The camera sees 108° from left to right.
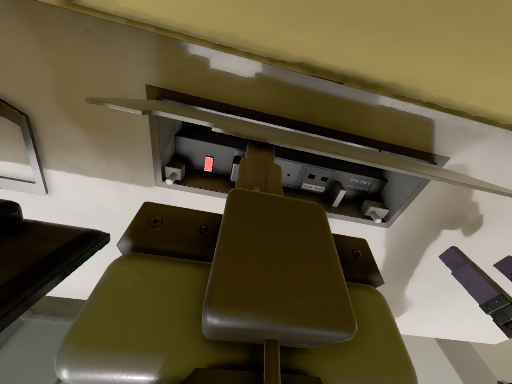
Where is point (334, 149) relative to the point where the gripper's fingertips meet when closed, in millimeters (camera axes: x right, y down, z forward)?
(67, -6, 8)

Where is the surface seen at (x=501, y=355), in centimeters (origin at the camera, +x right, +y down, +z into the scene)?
(106.1, 70.7, 80.7)

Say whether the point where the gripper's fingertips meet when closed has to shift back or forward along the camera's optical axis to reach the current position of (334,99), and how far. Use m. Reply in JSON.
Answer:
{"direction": "forward", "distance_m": 0.062}

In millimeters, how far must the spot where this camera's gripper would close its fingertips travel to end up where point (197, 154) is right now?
187

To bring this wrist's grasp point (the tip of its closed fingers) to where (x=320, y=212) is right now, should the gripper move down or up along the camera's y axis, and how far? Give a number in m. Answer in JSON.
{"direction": "down", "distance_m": 0.038}

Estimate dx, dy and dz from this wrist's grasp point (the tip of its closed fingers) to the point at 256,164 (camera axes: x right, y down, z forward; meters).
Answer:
(-0.002, 0.014, -0.036)

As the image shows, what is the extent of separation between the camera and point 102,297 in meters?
0.048

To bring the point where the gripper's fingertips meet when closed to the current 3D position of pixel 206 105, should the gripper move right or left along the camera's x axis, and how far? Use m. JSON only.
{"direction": "left", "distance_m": 0.060}

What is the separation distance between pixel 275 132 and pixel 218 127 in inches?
2.80

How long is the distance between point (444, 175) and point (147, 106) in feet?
0.861

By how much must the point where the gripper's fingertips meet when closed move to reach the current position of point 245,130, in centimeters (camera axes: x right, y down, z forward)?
(-1.0, -1.7, -0.9)

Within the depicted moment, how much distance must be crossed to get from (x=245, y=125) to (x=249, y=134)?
0.054 meters

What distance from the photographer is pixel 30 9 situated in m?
0.176

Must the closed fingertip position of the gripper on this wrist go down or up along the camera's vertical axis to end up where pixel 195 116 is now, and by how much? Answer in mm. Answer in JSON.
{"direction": "up", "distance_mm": 32}

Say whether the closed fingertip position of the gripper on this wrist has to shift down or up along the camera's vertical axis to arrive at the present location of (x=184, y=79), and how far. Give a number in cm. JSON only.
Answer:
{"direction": "up", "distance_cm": 9.3}

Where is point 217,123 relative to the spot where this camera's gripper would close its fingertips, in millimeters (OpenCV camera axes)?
(-32, -22, -8)

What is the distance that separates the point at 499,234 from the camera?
340 millimetres

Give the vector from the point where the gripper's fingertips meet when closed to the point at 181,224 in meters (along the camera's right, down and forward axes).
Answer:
(-0.029, 0.043, -0.087)

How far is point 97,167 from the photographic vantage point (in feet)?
0.885

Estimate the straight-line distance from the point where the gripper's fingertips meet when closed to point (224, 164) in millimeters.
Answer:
175
